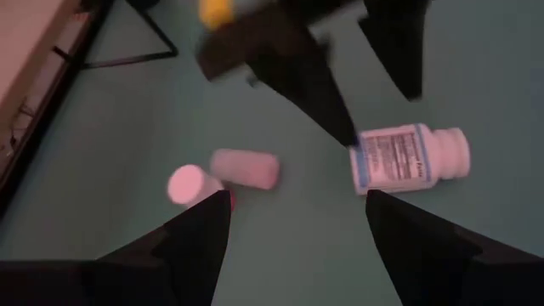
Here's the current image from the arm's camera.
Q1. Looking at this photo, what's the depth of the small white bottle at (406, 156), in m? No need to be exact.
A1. Around 0.21 metres

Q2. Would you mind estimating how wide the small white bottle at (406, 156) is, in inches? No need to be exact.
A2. Around 2 inches

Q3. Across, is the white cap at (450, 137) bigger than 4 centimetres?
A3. No

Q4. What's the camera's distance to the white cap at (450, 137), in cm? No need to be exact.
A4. Around 21 centimetres

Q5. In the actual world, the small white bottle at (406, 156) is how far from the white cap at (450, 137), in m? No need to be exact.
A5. Around 0.04 metres

